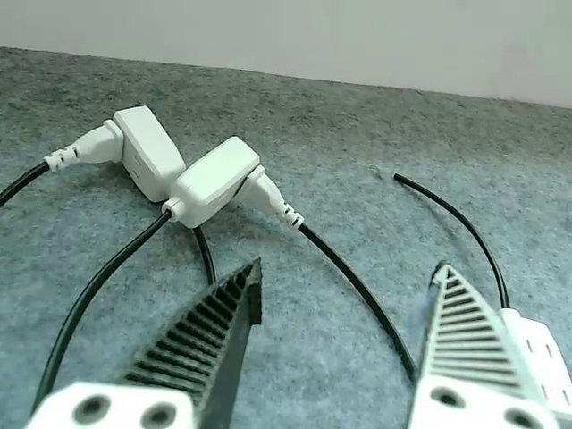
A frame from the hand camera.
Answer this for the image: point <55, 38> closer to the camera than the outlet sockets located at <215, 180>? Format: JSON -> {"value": false}
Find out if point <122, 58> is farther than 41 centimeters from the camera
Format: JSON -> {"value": false}
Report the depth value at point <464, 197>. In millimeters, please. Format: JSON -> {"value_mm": 306}
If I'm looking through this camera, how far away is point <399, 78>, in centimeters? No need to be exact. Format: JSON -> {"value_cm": 41}
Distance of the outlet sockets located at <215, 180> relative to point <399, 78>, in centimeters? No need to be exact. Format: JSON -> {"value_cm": 29}
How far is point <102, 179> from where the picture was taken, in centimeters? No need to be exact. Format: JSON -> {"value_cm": 23}
